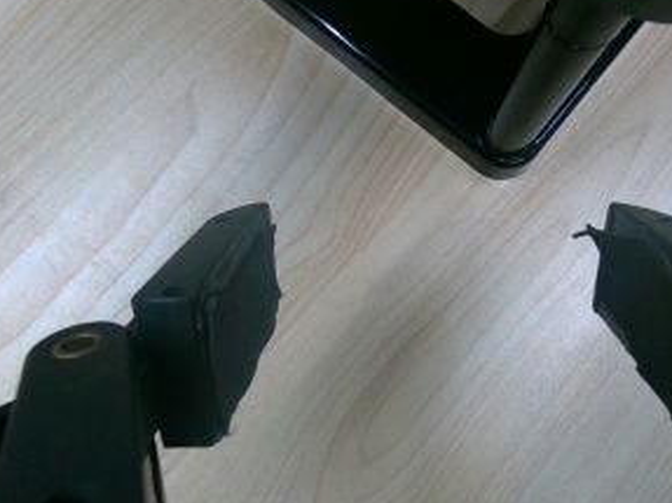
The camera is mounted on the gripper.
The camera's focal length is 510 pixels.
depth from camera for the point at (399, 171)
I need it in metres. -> 0.175
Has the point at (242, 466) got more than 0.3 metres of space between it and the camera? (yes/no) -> no
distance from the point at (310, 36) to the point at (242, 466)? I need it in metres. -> 0.148
